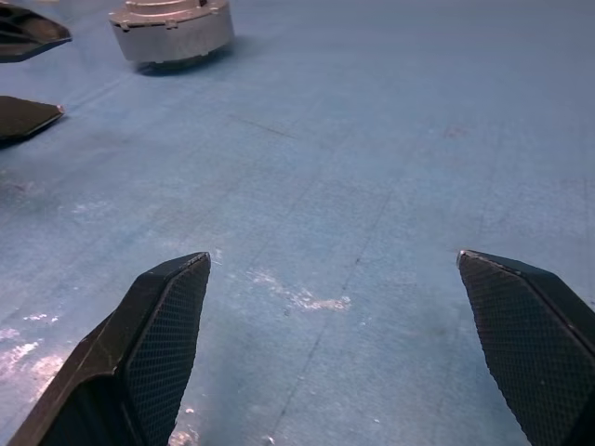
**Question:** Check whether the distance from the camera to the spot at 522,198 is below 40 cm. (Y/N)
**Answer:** Y

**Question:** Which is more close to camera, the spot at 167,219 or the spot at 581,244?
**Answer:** the spot at 581,244

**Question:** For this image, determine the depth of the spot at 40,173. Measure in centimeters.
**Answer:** 20.2 cm

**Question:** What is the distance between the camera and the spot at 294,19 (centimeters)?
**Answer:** 36.7 cm

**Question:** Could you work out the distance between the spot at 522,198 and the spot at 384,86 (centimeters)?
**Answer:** 12.0 cm

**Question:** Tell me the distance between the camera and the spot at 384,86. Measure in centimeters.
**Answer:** 23.7 cm

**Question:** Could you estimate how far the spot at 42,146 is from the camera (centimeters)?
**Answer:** 22.4 cm

